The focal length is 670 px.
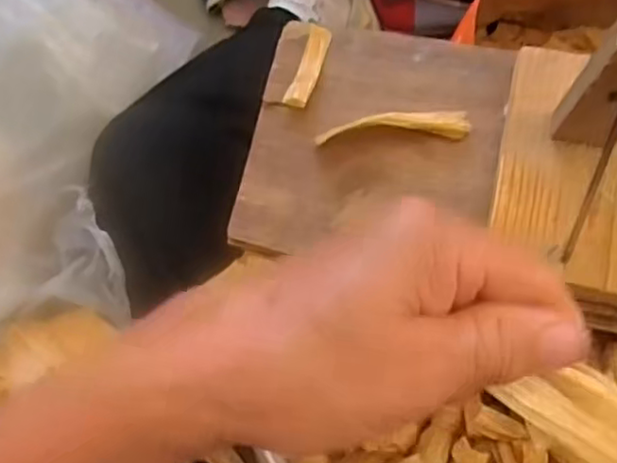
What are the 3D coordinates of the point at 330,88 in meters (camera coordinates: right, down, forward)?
(0.013, -0.088, 0.411)

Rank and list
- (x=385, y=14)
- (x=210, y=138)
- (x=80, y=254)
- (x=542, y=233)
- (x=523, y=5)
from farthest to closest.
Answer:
(x=385, y=14) > (x=523, y=5) > (x=210, y=138) > (x=80, y=254) > (x=542, y=233)

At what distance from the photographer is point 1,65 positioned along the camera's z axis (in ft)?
1.414

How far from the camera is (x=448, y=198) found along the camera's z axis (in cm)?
38.3

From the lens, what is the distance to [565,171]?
0.365m

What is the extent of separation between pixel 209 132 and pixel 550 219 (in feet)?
0.755

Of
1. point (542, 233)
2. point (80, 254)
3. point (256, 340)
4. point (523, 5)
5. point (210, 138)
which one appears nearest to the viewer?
point (256, 340)

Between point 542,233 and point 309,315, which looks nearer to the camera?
point 309,315

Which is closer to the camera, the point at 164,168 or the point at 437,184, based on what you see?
the point at 437,184

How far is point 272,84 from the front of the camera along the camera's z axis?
0.416 metres

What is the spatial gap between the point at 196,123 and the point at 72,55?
0.096 meters

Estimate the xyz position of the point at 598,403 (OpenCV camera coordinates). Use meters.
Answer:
(0.092, 0.055, 0.214)

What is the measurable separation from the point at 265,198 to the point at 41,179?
0.156 m

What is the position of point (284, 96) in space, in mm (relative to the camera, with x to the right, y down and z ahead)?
(-14, -82, 407)

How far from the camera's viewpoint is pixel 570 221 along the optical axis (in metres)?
0.353

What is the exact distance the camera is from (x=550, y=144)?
1.216 feet

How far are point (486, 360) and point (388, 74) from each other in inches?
10.40

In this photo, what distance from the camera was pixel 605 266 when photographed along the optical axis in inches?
13.49

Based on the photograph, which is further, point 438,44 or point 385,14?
point 385,14

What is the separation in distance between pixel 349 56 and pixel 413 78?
0.042m

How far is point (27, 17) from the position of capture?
447 millimetres

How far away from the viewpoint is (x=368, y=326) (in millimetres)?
171
